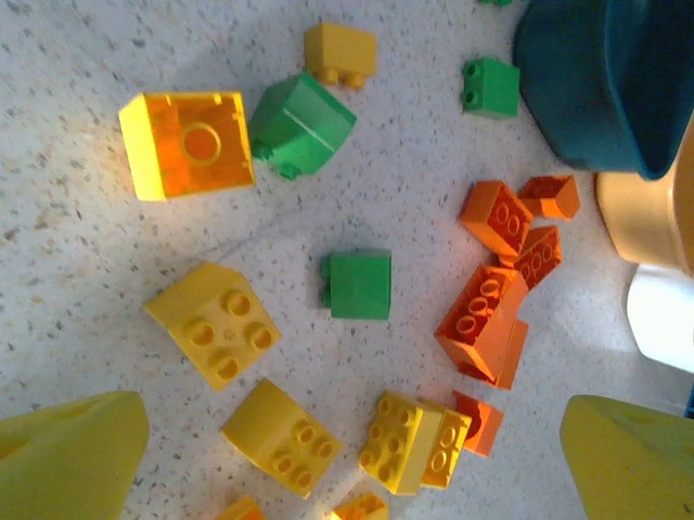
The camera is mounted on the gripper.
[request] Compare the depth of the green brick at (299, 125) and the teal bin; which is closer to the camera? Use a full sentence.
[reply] Looking at the green brick at (299, 125) and the teal bin, the camera sits closer to the green brick.
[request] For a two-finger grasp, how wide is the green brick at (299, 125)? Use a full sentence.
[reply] The green brick at (299, 125) has a width of 0.040 metres.
